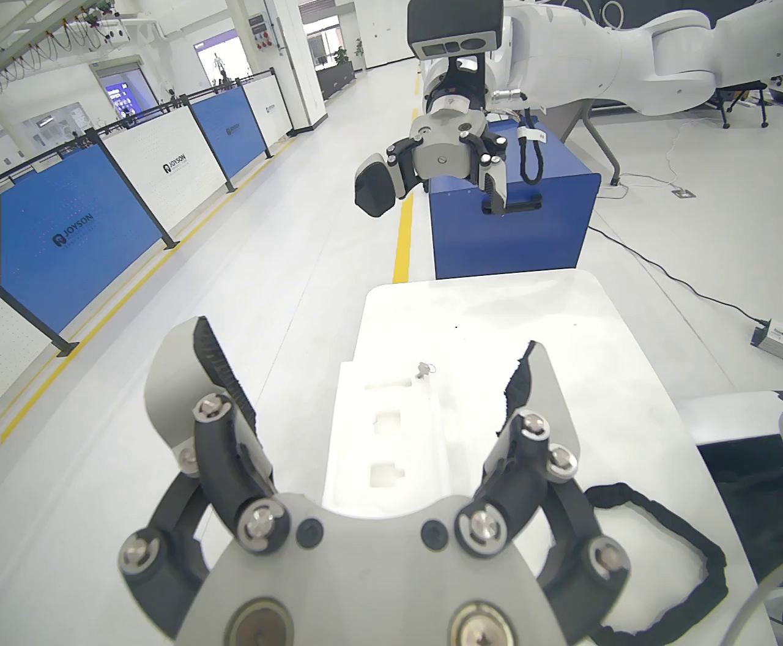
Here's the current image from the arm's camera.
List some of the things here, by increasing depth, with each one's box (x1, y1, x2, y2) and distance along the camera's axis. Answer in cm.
1. blue metal cabinet: [429, 120, 601, 279], 81.9 cm
2. white barrier panel: [105, 107, 225, 231], 302.1 cm
3. blue barrier panel: [193, 87, 266, 177], 387.4 cm
4. white barrier panel: [243, 75, 292, 147], 467.0 cm

